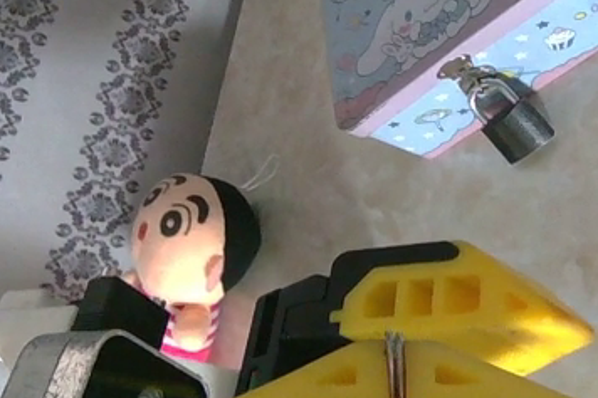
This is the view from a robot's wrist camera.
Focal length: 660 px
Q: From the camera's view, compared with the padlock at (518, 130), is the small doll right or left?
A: Left.
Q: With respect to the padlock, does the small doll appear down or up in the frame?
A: Down.
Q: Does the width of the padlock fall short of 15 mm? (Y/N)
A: N.
